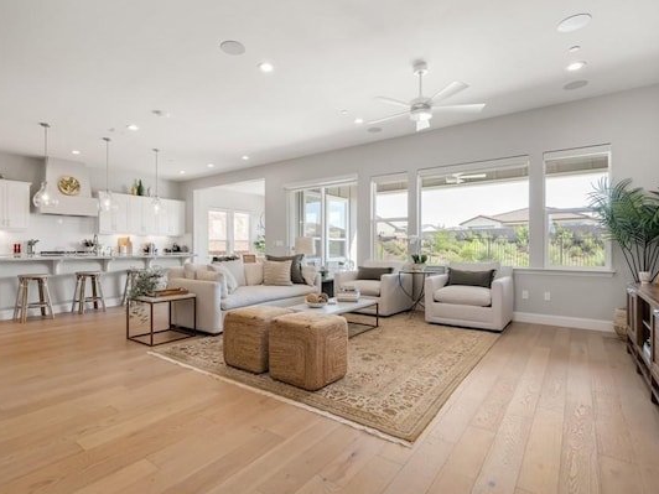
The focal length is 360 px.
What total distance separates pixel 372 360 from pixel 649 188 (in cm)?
379

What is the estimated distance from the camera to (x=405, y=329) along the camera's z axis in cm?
435

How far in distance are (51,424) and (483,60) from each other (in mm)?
4487

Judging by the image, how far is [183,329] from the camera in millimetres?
4440

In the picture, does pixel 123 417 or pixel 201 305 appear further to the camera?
pixel 201 305

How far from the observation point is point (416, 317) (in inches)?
201

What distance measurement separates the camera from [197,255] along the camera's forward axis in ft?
28.6

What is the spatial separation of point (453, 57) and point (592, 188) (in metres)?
2.62

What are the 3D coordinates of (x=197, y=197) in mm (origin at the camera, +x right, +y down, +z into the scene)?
(-3499, -1303, 9468)

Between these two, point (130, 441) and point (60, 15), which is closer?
point (130, 441)

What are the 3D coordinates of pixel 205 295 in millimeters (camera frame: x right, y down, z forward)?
(-1440, 561, 4111)

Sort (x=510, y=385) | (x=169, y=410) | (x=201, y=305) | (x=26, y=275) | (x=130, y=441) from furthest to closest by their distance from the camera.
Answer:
1. (x=26, y=275)
2. (x=201, y=305)
3. (x=510, y=385)
4. (x=169, y=410)
5. (x=130, y=441)

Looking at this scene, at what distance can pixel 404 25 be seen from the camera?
2.96 metres

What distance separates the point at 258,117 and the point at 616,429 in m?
4.91

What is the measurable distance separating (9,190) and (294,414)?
7591 mm

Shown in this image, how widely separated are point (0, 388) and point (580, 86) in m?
6.20

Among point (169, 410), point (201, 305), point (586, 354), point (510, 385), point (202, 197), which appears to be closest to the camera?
point (169, 410)

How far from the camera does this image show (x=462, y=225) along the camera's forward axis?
553cm

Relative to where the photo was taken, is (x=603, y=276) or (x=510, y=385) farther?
(x=603, y=276)

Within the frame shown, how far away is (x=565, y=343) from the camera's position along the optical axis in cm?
380

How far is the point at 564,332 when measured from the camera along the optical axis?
428 centimetres

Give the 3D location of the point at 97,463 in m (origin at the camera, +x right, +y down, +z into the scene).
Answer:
(-1.12, 1.05, 1.70)

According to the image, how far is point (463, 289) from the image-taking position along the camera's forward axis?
180 inches
